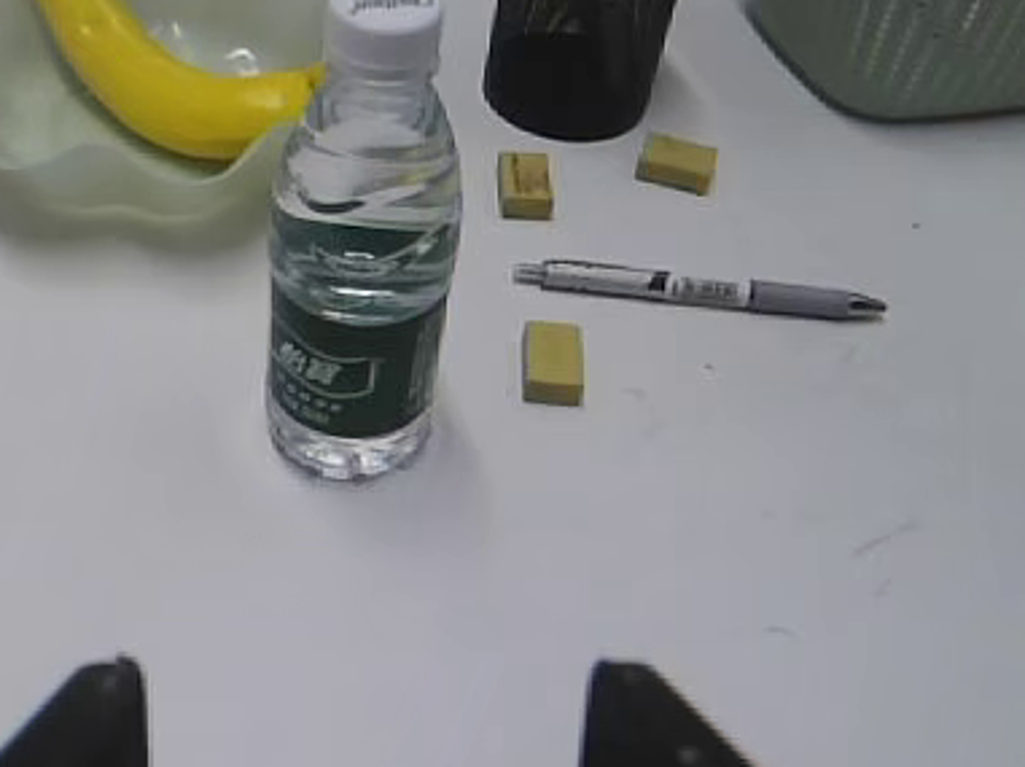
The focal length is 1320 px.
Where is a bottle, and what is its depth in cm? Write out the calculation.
Position in the image: (364, 265)
Edge pixels: (269, 223), (458, 229)
Size in pixels = √((458 − 269)² + (229 − 223)²) = 189 px
Physical size ≈ 5.6 cm
Distance = focal length × physical size / size in pixels = 1320 × 5.6 / 189 = 39.1 cm
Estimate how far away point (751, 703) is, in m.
0.405
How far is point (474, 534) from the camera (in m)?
0.443
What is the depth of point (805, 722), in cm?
40.2
